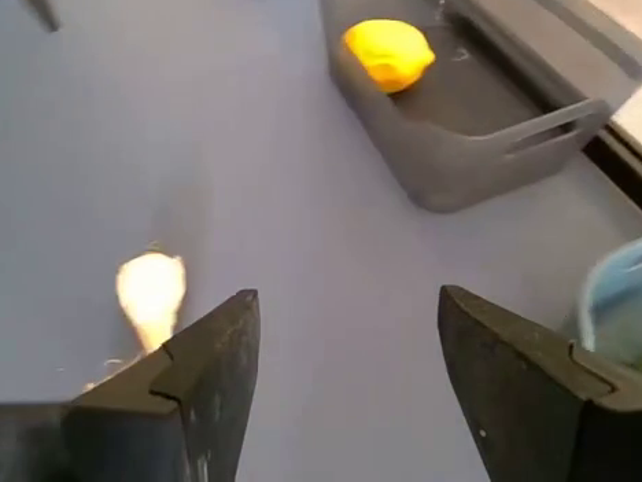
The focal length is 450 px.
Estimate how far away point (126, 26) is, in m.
0.440
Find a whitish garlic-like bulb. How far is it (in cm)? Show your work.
Position in the image: (151, 278)
Opposite edges: (125, 314), (186, 283)
Size in pixels = sqrt((186 - 125)^2 + (314 - 283)^2) = 68 px
Real size: about 3.7 cm
Distance = focal length * real size / size in pixels = 450 * 3.7 / 68 = 24.5 cm
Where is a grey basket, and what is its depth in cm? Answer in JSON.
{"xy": [531, 77], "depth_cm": 33.0}
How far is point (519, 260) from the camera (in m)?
0.273
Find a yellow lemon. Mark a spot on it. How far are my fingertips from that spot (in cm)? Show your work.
Where the fingertips would meet: pixel (345, 311), depth: about 10.9 cm
Yellow lemon: pixel (388, 47), depth: about 31.8 cm
Ahead = object depth - fingertip depth = 31.8 - 10.9 = 20.9 cm
Right of the fingertips: about 5.2 cm
Down from the fingertips: about -15.3 cm
Total distance = sqrt(ahead^2 + right^2 + down^2) = sqrt(20.9^2 + 5.2^2 + (-15.3)^2) = 26.4 cm
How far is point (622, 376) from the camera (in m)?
0.062
